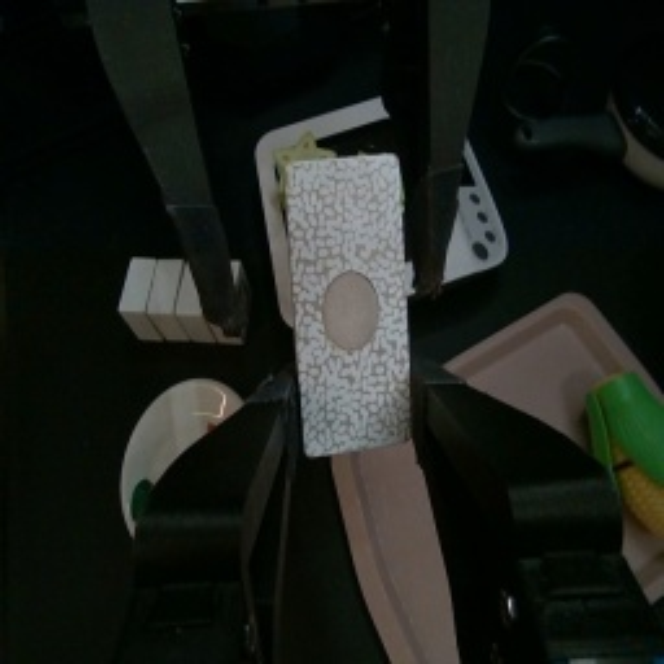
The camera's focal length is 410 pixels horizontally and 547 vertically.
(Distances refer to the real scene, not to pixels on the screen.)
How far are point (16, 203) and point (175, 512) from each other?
approximately 52.2 centimetres
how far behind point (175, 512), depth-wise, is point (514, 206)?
approximately 32.3 centimetres
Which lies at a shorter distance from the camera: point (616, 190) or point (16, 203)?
point (616, 190)
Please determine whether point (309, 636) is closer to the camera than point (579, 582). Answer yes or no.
no
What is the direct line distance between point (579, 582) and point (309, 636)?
approximately 22.9 centimetres
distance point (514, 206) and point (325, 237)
approximately 33.1 centimetres
